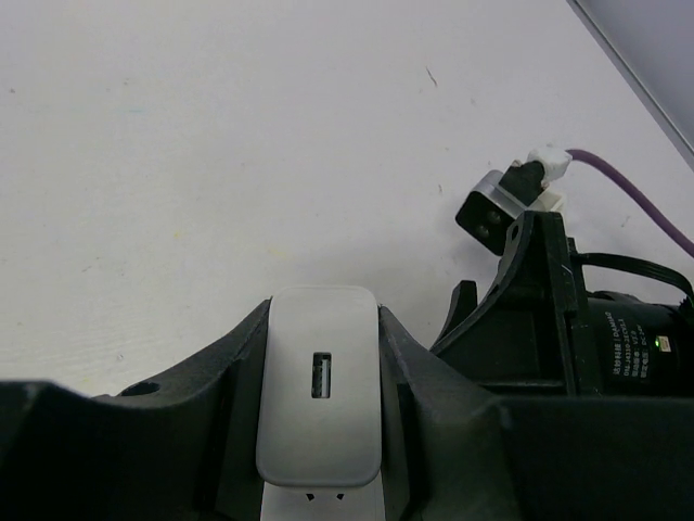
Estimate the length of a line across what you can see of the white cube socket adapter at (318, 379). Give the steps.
Real span ≈ 5.3 cm
Edge pixels: (318, 287), (318, 488)
Span in pixels = 488 − 287 = 201 px
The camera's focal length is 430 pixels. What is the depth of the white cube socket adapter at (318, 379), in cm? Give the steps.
Distance from the camera = focal length × real span / span in pixels = 430 × 5.3 / 201 = 11.3 cm
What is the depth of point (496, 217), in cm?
26.1
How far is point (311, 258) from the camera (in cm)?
31.6
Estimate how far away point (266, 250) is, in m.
0.312
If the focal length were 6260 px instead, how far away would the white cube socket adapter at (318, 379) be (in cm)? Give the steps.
Distance from the camera = focal length × real span / span in pixels = 6260 × 5.3 / 201 = 165.1 cm
